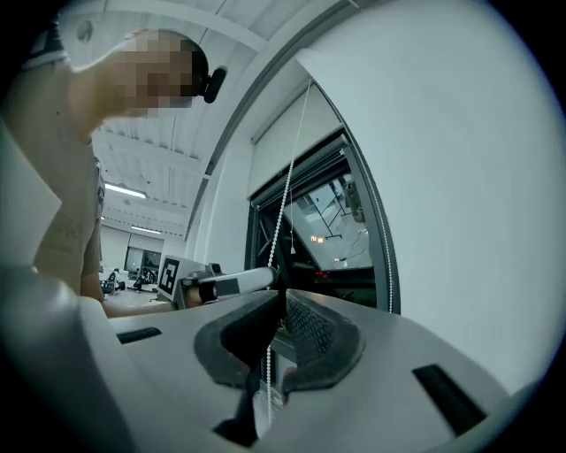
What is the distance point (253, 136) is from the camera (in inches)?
44.29

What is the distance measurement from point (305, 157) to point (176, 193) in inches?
119.19

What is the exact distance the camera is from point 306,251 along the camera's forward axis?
1173mm

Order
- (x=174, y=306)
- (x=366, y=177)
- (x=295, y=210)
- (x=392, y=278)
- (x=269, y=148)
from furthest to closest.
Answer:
1. (x=295, y=210)
2. (x=269, y=148)
3. (x=366, y=177)
4. (x=392, y=278)
5. (x=174, y=306)

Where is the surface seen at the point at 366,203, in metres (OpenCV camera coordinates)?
(0.267, -0.067, 0.368)

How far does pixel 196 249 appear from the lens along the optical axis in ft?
4.65

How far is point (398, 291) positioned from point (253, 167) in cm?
112.6

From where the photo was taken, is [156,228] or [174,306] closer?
[174,306]

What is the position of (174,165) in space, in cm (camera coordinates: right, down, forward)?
(-149.3, -83.5, 151.3)

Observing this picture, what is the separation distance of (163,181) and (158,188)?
35.8 centimetres

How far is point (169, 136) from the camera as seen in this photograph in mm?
1255

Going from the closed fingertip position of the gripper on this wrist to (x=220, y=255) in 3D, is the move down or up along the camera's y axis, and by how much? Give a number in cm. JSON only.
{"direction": "down", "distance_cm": 12.4}

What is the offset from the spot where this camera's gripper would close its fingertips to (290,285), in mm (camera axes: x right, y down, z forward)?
(84, 396, 832)

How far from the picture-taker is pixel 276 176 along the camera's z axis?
0.74 metres

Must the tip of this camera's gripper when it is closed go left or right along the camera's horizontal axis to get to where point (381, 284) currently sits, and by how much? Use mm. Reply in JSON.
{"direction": "right", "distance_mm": 276}

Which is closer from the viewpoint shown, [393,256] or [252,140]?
[393,256]

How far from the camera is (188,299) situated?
15.3cm

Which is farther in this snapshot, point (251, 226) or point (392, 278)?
point (251, 226)

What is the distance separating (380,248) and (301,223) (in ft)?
2.99

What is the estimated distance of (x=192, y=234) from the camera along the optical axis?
291.8 cm

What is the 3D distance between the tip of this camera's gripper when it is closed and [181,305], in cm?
14.5

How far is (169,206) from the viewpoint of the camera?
2.80 meters

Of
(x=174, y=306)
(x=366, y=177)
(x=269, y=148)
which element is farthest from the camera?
(x=269, y=148)

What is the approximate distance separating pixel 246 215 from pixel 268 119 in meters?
0.84

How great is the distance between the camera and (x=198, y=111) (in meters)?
1.06

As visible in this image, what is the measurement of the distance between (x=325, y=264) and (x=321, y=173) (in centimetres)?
93.2

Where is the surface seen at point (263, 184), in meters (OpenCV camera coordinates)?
(-0.101, -0.253, 0.813)
